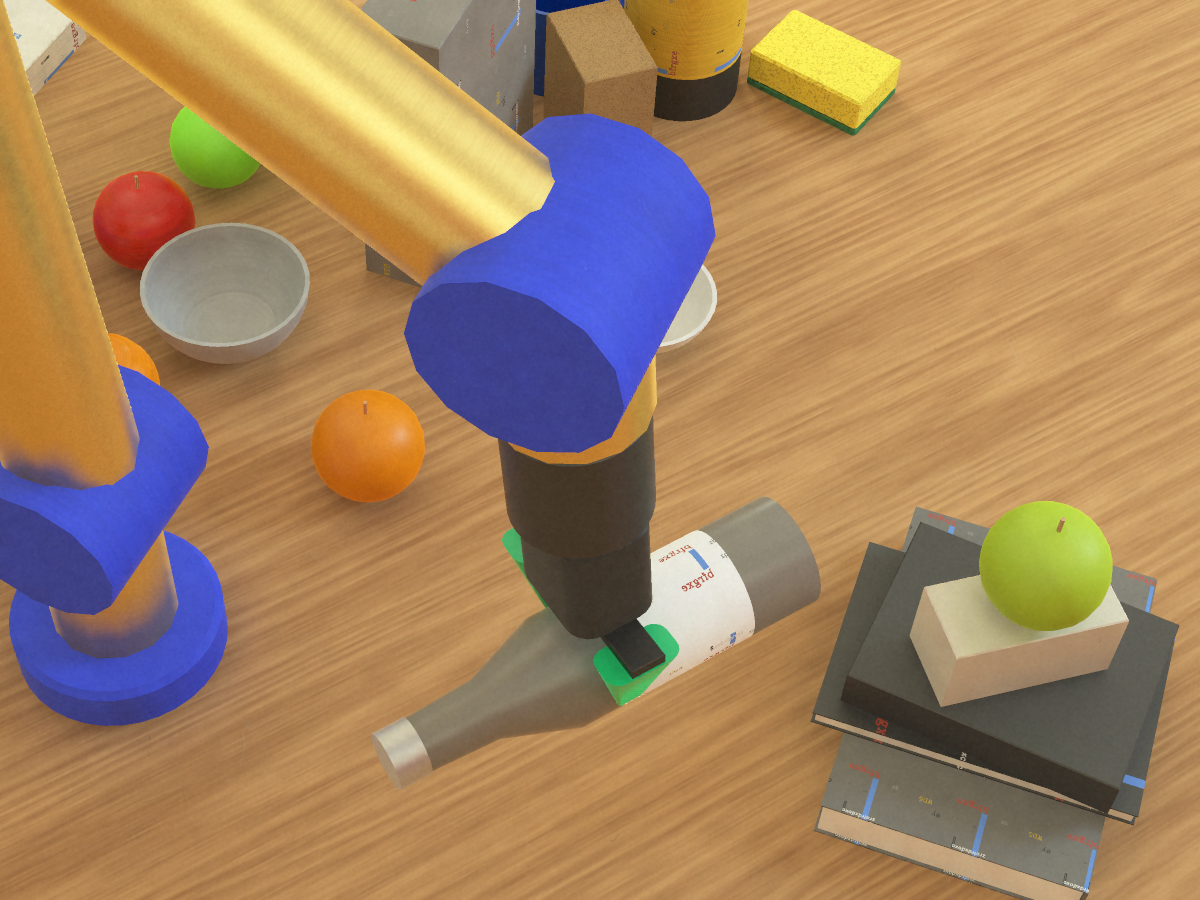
Distance from the bottle located at [559, 670] to the box located at [1001, 648]? Round it. Reply in plain English.
I'd say 26 cm.

Distance from the sponge located at [823, 72] to point [450, 248]? Round it. Reply in plain English.
I'd say 77 cm.

Distance from point [358, 686] to point [685, 511]? Round it. Reply in plain English.
I'd say 23 cm.

Distance from point [973, 817] to point [376, 639]? Round it. Reply in plain English.
I'd say 36 cm.

Distance from point [429, 594] to point [583, 574]? Round it. Reply in plain English.
I'd say 34 cm.

I want to know how far the sponge located at [823, 72] is from the camera. Round it. Reply in plain English.
Depth: 149 cm.

Do you think the box located at [1001, 648] or point [450, 248] is closer to the camera? Reply in plain English.
Closer: point [450, 248]

Camera-wise, point [583, 574] or point [429, 594], which is closer? Reply in plain English.
I'd say point [583, 574].

